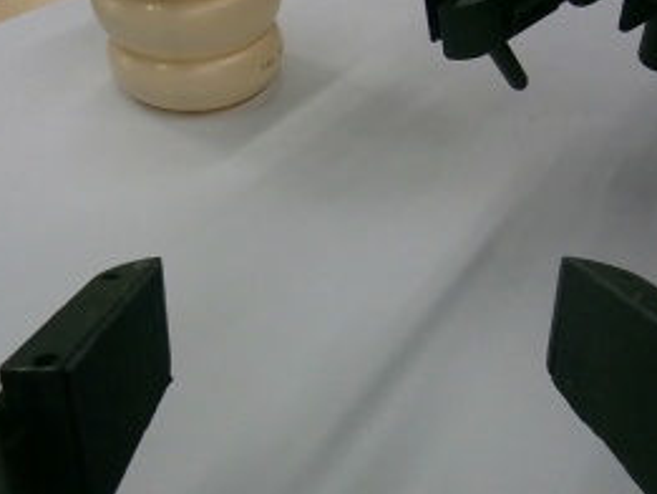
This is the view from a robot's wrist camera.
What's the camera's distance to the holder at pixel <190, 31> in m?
Maybe 0.267 metres.
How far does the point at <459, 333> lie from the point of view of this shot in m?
Depth: 0.219 metres.
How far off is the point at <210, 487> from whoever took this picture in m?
Estimated at 0.175 metres.
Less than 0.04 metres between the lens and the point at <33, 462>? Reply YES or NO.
NO
